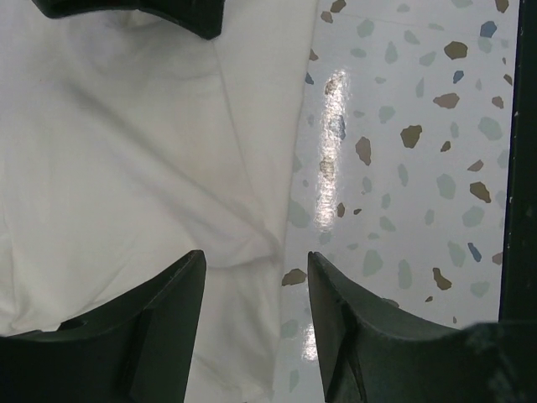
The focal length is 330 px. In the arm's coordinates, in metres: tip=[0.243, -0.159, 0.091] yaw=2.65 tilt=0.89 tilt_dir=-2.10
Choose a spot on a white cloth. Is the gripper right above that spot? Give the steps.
White cloth: pixel (148, 133)
Where the gripper would land: (255, 244)
Offset right in the image ~ -0.075 m
Offset up in the image ~ 0.077 m
Image right, in the arm's axes = (cos(yaw), sin(yaw)) = (cos(2.65), sin(2.65)) = (-0.882, 0.472)
Image up, in the arm's axes = (-sin(yaw), cos(yaw)) = (-0.472, -0.882)
Move = offset right * image right + offset up * image up = -0.075 * (-0.882, 0.472) + 0.077 * (-0.472, -0.882) = (0.030, -0.103) m
Target = tip + move = (0.243, -0.159) + (0.030, -0.103) = (0.273, -0.262) m
Length of the move = sqrt(0.030**2 + (-0.103)**2) = 0.107 m
Lined up (within 0.02 m)? 0.107 >= 0.02, so no
